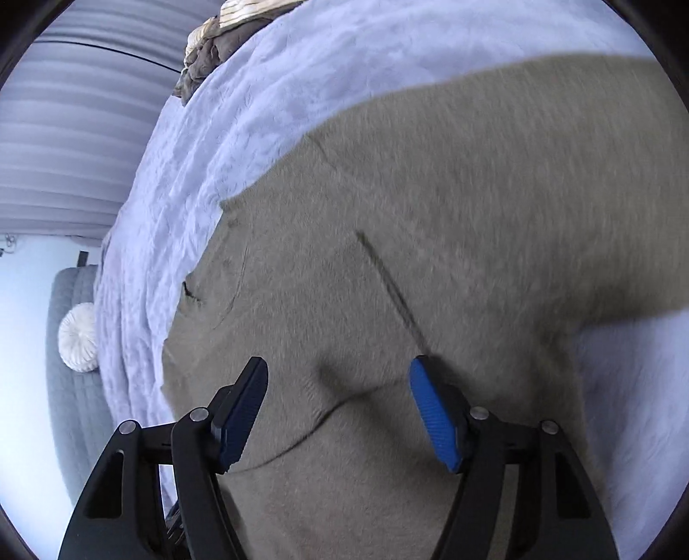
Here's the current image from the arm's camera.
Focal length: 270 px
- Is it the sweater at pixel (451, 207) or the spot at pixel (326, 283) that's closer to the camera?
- The sweater at pixel (451, 207).
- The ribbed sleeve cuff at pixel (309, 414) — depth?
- About 16.3 centimetres.
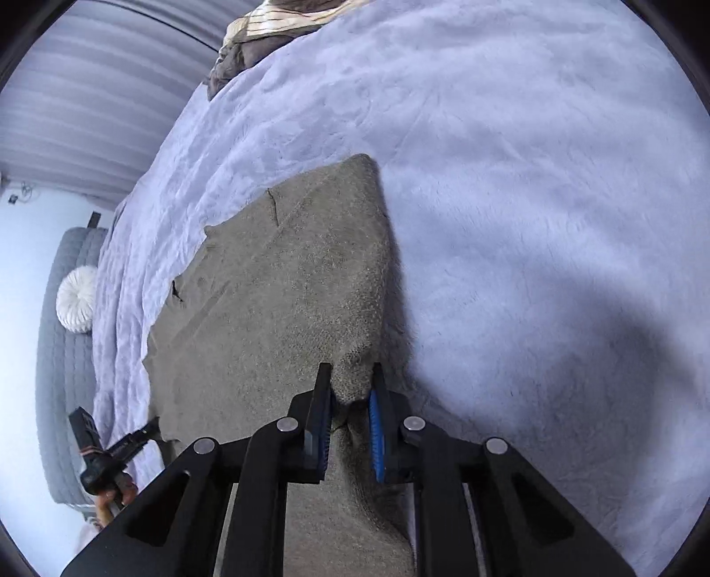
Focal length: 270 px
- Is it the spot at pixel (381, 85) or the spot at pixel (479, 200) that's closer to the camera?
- The spot at pixel (479, 200).
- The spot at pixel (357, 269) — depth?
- About 13.7 centimetres.
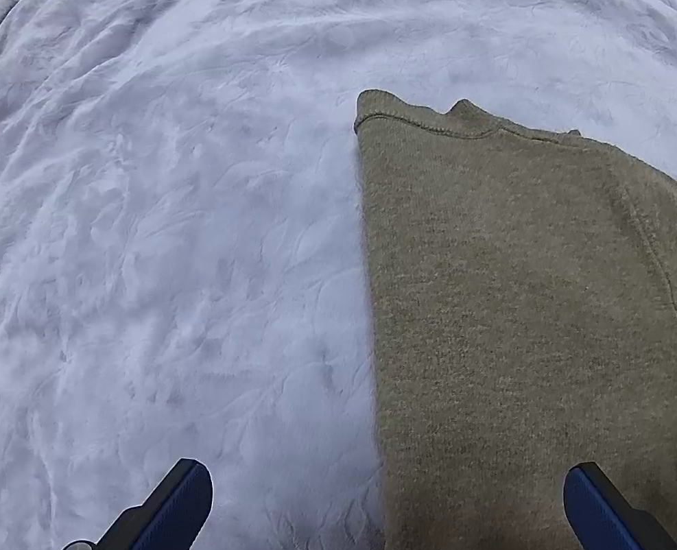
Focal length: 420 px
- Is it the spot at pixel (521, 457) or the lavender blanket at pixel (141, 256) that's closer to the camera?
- The spot at pixel (521, 457).
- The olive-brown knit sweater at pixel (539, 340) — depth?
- About 18.2 centimetres.
